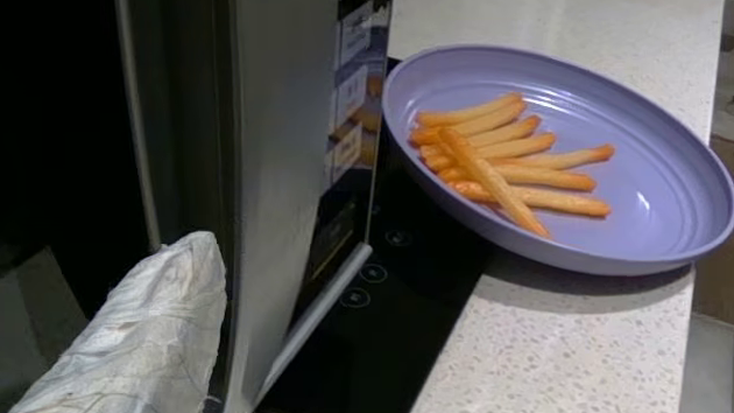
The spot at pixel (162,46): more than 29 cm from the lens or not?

no

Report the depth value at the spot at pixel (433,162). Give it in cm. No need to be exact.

39 cm

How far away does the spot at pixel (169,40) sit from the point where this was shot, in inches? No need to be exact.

6 in

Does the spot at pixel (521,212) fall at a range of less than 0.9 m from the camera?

yes

